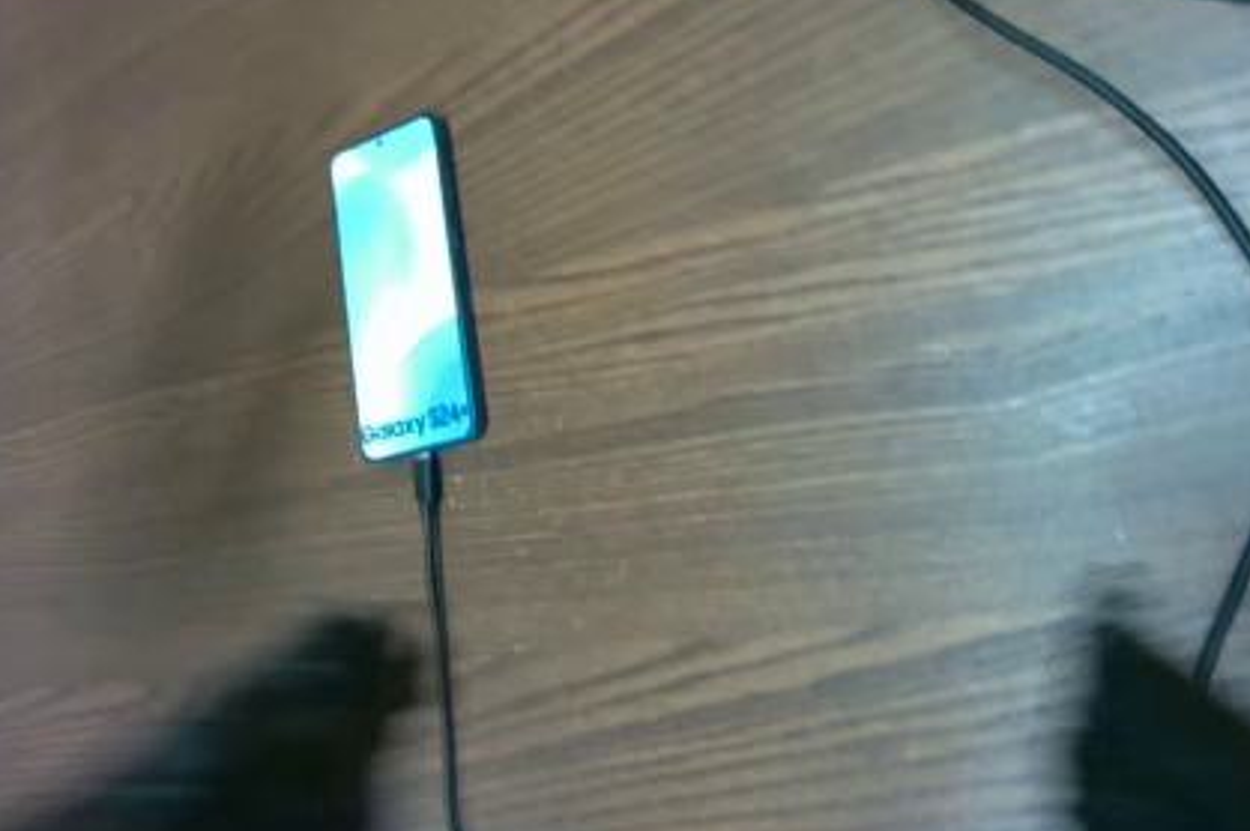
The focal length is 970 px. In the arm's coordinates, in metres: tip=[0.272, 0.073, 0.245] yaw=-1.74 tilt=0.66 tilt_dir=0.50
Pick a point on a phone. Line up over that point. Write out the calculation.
Phone: pixel (399, 213)
Spot straight below the gripper: (1083, 462)
Gap right in the image ≈ -0.311 m
Gap up in the image ≈ 0.104 m
Image right, in the arm's axes = (cos(yaw), sin(yaw)) = (cos(-1.74), sin(-1.74)) = (-0.168, -0.986)
Image up, in the arm's axes = (-sin(yaw), cos(yaw)) = (0.986, -0.168)
Move = gap right × image right + gap up × image up = -0.311 × (-0.168, -0.986) + 0.104 × (0.986, -0.168) = (0.155, 0.289) m
Target = tip + move = (0.272, 0.073) + (0.155, 0.289) = (0.427, 0.362) m
Distance to move = √(0.155² + 0.289²) = 0.328 m
Already lined up (within 0.02 m)? 0.328 ≥ 0.02, so no
